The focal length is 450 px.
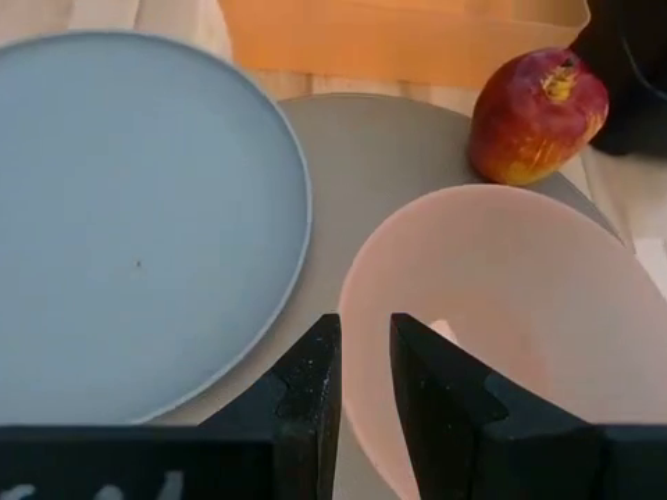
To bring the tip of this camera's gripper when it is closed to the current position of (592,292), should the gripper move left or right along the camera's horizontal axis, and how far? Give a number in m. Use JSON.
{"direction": "right", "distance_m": 0.130}

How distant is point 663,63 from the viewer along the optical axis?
294mm

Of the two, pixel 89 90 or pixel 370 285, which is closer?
pixel 370 285

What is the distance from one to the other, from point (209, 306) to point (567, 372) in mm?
205

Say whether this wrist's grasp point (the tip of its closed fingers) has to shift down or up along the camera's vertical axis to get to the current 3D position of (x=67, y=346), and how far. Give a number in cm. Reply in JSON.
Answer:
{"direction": "down", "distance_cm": 3.2}

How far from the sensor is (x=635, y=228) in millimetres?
332

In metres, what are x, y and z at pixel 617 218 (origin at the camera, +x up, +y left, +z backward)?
(0.023, -0.210, -0.333)

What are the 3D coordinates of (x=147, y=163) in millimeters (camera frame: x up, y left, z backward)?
(56, 119, -286)

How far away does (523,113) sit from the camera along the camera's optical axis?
0.850 feet

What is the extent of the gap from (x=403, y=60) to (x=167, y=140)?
0.176 metres

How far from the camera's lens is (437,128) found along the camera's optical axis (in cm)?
33.8

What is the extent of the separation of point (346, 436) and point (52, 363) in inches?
6.30

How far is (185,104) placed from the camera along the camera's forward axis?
30.6 centimetres

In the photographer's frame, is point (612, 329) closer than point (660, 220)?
Yes

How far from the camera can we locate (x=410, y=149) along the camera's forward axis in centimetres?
32.6

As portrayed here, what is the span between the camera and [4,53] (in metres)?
0.297

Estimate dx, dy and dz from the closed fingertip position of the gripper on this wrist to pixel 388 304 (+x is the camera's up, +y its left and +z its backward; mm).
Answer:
(-11, -21, -138)

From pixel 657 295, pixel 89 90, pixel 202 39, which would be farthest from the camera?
pixel 202 39

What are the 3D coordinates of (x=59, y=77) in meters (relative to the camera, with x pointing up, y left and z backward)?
(0.117, 0.186, -0.300)

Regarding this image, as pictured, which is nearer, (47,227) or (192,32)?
(47,227)

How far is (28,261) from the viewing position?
0.252 metres

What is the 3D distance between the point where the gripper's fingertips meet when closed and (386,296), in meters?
0.137

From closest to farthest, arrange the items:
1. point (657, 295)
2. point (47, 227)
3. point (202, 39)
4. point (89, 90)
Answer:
point (657, 295) < point (47, 227) < point (89, 90) < point (202, 39)

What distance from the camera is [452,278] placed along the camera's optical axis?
0.893ft

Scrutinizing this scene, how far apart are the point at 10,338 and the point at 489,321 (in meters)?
0.271

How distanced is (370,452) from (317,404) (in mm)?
133

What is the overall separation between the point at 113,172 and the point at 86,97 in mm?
63
